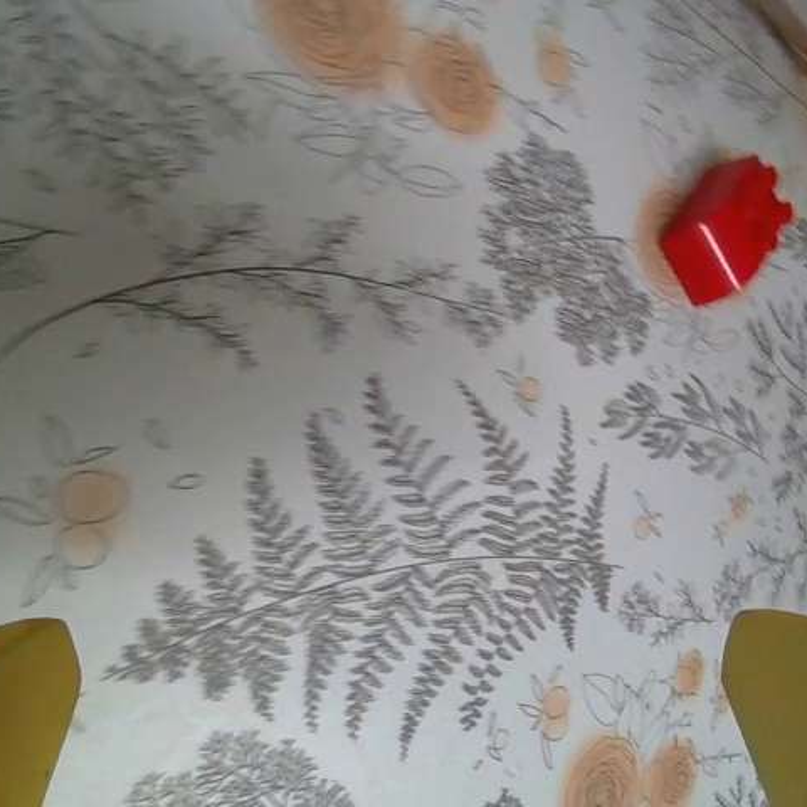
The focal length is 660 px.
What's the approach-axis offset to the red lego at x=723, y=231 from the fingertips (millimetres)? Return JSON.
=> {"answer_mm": 160}
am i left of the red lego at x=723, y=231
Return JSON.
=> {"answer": true}
